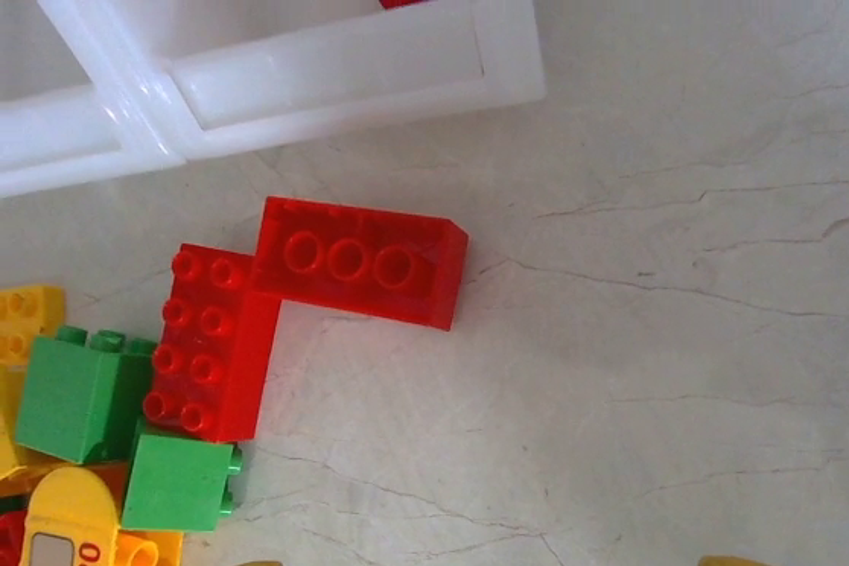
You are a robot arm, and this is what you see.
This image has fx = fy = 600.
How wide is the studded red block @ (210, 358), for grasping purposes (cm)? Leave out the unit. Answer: 3.5
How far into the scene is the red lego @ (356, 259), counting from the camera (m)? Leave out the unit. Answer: 0.184
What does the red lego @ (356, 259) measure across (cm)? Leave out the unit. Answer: 3.2
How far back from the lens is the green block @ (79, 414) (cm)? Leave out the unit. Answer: 19.7
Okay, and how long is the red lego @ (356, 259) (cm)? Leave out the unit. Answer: 6.7
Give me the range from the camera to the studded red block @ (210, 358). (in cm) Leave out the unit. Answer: 19.4
